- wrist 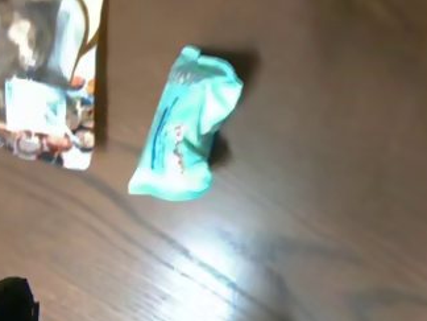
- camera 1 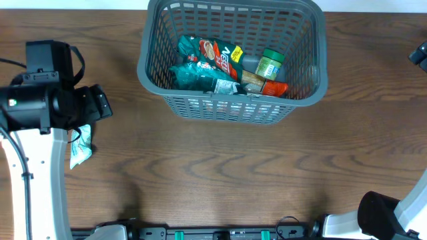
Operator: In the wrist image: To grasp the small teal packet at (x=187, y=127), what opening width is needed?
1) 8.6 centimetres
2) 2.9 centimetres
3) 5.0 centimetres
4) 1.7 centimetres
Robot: 3
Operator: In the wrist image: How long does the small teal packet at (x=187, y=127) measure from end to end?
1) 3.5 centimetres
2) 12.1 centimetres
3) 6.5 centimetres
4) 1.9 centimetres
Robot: 2
